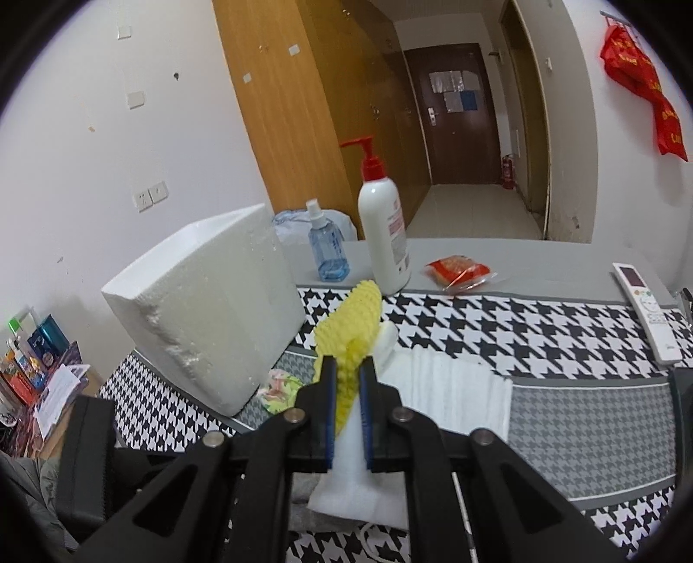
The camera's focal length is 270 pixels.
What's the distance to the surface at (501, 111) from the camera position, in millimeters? Somewhere near 2353 millimeters.
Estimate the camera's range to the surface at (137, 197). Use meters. It's about 0.856 meters away.
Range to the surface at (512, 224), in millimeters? Close to 1983 millimeters.
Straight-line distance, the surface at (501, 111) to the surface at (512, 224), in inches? 71.8 inches
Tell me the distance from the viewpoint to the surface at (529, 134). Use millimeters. That's 1668 millimeters.
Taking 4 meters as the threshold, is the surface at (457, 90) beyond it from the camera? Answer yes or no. No.
